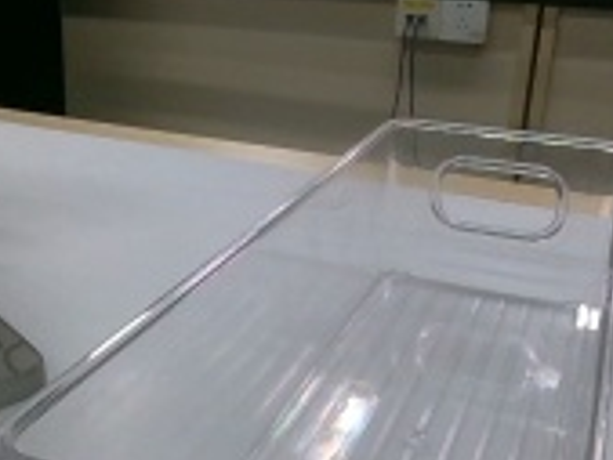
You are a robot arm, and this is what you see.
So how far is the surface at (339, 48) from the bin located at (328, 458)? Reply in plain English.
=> Roughly 145.6 cm.
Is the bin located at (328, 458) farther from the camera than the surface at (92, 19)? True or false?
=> false
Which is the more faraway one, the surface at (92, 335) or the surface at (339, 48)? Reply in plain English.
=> The surface at (339, 48) is the more distant one.
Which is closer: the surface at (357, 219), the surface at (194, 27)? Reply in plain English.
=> Should be the surface at (357, 219).
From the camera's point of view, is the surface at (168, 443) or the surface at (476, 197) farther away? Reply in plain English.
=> The surface at (476, 197) is further.
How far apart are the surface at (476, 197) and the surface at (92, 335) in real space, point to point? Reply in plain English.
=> Just about 18.6 cm.
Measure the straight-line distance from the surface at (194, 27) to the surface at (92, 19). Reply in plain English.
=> I'd say 26.0 cm.
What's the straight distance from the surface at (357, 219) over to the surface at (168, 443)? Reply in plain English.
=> Just about 14.8 cm.
